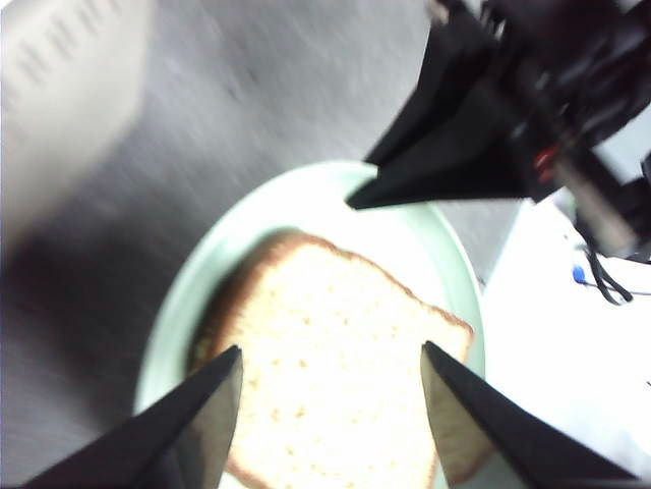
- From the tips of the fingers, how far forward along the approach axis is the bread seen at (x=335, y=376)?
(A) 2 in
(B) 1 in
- (A)
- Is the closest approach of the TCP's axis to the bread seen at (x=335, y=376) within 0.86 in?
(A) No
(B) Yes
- (A)
